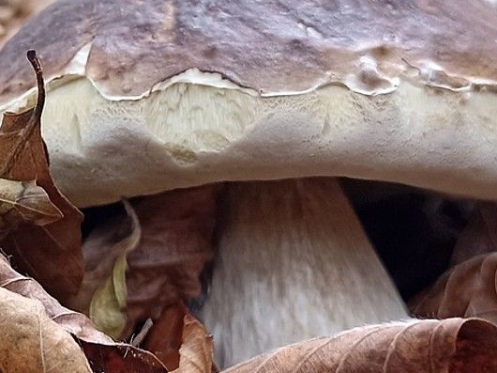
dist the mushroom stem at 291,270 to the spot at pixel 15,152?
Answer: 7.0 centimeters
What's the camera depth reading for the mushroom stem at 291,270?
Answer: 24.8 centimeters
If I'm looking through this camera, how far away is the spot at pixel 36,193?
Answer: 22.5 centimeters
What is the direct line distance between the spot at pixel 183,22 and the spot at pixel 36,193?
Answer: 4.7 centimeters
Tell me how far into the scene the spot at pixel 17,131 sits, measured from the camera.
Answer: 22.6 centimeters
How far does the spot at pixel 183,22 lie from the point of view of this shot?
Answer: 23.1 centimeters
